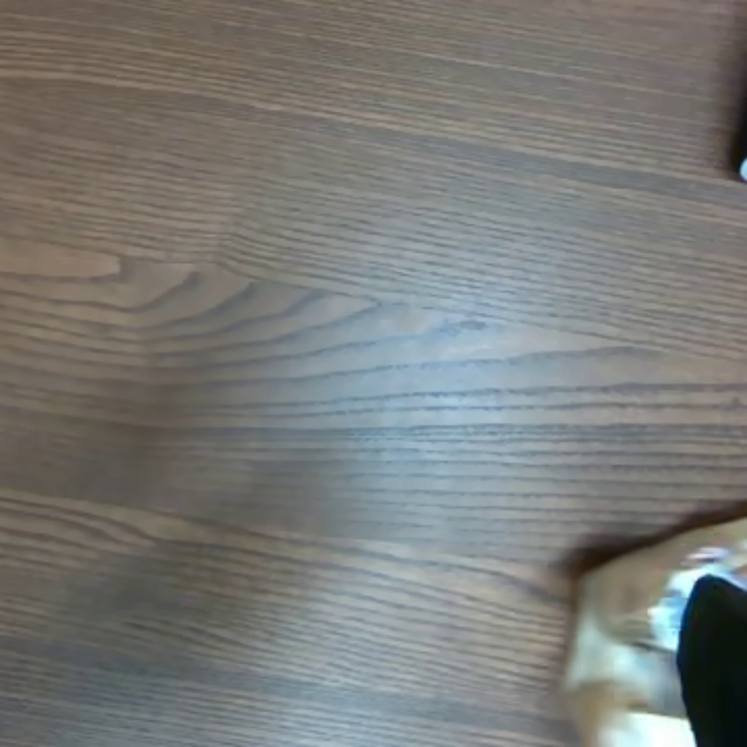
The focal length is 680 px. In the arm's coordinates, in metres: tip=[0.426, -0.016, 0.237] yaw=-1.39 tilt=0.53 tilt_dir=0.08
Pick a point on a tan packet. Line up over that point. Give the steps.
Tan packet: at (621, 677)
Spot straight below the gripper: (288, 479)
Error right in the image ≈ 0.170 m
Error up in the image ≈ -0.100 m
Image right, in the arm's axes = (cos(yaw), sin(yaw)) = (cos(-1.39), sin(-1.39)) = (0.180, -0.984)
Image up, in the arm's axes = (-sin(yaw), cos(yaw)) = (0.984, 0.180)
Move = error right × image right + error up × image up = 0.170 × (0.180, -0.984) + (-0.100) × (0.984, 0.180) = (-0.068, -0.185) m
New position = tip + move = (0.426, -0.016) + (-0.068, -0.185) = (0.358, -0.201) m
Distance to move = √((-0.068)² + (-0.185)²) = 0.197 m
Lined up to begin with (within 0.02 m)? 0.197 ≥ 0.02, so no
